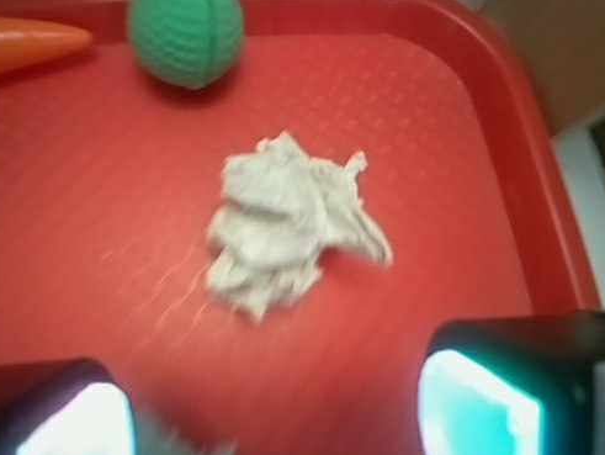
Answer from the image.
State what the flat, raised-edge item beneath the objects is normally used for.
A tray is normally used for holding or carrying things.
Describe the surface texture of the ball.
Dimpled, with a seam line
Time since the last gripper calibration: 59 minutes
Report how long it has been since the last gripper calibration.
It has been 59 minutes since the last gripper calibration.
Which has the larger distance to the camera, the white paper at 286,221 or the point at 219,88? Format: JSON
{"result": "point at 219,88"}
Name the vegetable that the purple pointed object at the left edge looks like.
It's orange, not purple, and looks like a carrot.
